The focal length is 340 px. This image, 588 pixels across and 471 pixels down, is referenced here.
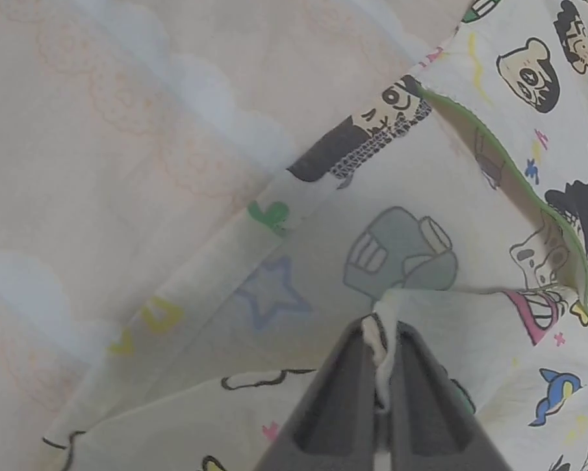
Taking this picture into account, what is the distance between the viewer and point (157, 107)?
0.319ft

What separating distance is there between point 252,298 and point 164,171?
4.5 centimetres

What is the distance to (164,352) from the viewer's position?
9.6cm

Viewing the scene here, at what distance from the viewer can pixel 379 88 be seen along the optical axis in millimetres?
117

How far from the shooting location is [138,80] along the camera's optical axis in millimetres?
95

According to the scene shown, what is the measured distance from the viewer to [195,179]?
101 mm

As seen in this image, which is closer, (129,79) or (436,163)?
(129,79)

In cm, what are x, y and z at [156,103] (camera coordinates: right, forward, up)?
(-4.4, 9.7, 3.8)

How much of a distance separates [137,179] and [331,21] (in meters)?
0.090

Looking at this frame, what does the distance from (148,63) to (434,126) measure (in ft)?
0.347

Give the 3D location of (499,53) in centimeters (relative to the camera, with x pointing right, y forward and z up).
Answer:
(9.7, 12.5, 8.6)

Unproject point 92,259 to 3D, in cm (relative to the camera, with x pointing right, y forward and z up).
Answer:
(-5.6, 9.3, -0.9)

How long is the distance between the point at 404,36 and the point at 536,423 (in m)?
0.186

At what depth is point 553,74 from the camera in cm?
12.6

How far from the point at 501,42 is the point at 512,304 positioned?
12.5cm

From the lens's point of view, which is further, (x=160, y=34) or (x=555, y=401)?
(x=555, y=401)

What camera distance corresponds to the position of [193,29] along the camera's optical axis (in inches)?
3.91

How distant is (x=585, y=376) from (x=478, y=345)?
102 millimetres

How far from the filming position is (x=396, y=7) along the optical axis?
0.396ft

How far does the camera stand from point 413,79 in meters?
0.115
